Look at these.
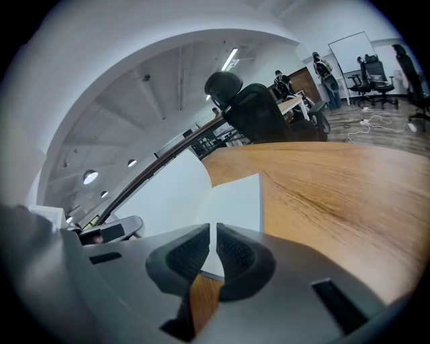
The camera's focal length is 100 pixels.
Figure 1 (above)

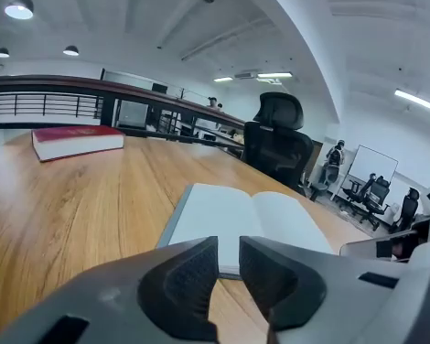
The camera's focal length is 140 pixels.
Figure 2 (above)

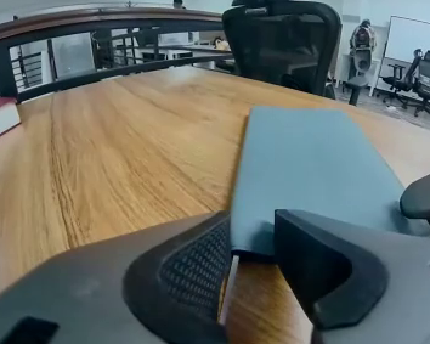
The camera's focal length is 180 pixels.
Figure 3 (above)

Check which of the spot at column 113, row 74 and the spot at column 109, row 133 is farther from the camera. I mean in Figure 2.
the spot at column 113, row 74
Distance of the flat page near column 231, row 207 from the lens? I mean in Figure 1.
18.9 centimeters
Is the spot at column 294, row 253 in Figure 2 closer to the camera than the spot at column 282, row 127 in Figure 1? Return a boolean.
true
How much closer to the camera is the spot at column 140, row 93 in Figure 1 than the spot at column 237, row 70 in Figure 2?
195.9 centimeters
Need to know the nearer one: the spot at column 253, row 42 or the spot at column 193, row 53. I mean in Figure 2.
the spot at column 253, row 42
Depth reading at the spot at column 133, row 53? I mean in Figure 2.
351.2 centimeters
